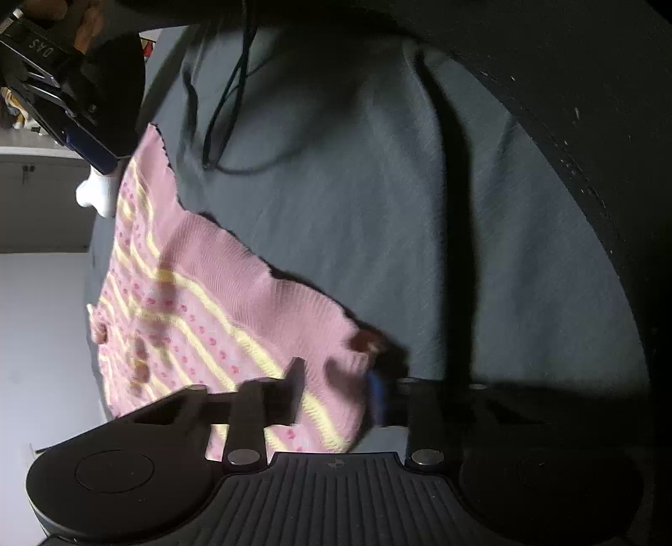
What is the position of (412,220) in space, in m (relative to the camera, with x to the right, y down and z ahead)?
(0.035, -0.031, 0.141)

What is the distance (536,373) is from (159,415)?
14.3 centimetres

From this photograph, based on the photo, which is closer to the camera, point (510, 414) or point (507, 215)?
point (510, 414)

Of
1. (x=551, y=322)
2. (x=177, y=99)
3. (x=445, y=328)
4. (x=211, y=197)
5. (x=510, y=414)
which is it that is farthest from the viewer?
(x=177, y=99)

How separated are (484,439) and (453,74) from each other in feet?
0.510

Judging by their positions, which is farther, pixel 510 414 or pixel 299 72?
pixel 299 72

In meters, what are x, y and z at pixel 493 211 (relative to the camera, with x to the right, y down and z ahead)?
(0.068, -0.033, 0.120)

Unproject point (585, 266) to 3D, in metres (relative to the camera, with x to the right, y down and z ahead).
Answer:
(0.101, -0.009, 0.097)

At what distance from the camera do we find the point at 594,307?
0.312 feet

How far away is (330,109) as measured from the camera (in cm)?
16.7

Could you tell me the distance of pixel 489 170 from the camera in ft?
0.391

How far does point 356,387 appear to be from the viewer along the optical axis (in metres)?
0.142

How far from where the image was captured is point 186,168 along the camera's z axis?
0.268 meters

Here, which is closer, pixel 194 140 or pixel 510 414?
pixel 510 414

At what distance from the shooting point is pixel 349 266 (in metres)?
0.166

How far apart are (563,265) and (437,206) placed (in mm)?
62

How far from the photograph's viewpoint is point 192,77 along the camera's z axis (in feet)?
0.901

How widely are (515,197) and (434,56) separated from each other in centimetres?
8.8

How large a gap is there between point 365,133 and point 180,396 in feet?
0.491

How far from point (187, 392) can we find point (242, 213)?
0.154 meters

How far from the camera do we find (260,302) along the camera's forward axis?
0.593 ft

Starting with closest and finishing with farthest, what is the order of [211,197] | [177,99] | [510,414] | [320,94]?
[510,414] < [320,94] < [211,197] < [177,99]

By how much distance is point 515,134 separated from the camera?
0.361 feet
